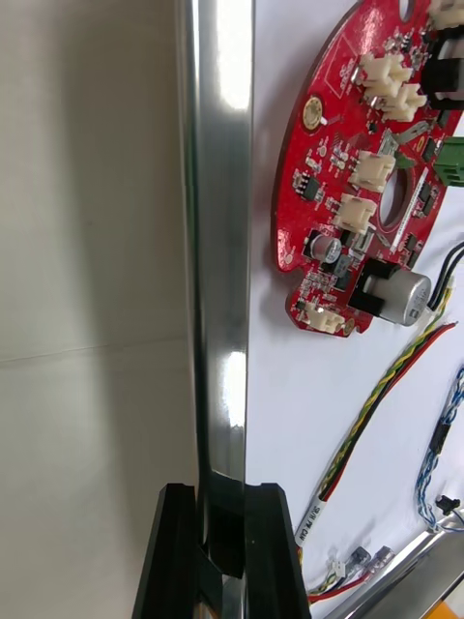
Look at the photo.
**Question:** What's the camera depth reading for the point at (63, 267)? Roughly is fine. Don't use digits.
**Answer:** One hundred fifteen millimetres

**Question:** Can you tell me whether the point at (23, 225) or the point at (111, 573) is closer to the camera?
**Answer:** The point at (23, 225)

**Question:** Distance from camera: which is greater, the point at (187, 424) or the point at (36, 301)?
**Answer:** The point at (187, 424)

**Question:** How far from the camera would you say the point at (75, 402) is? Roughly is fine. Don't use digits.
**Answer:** One hundred thirty-three millimetres

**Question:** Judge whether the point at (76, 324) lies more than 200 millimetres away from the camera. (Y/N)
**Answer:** N

